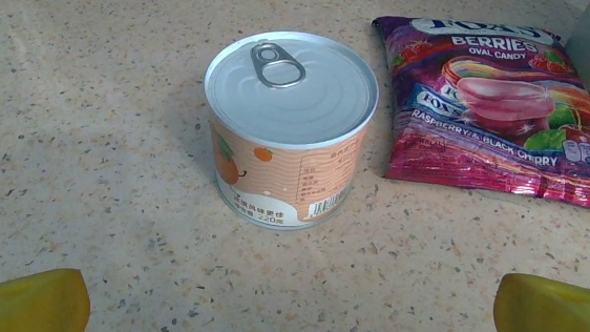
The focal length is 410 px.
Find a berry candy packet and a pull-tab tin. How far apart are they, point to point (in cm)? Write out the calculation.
Berry candy packet: at (504, 109), depth ≈ 23.3 cm
Pull-tab tin: at (292, 126), depth ≈ 16.3 cm
Gap across the image ≈ 12.4 cm
Depth gap = 23.3 - 16.3 = 7.0 cm
Distance = √(gap across the image² + depth gap²) = √(12.4² + 7.0²) = 14.2 cm
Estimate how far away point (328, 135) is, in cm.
16.1
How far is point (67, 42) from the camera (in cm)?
29.7
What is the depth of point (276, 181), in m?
0.172
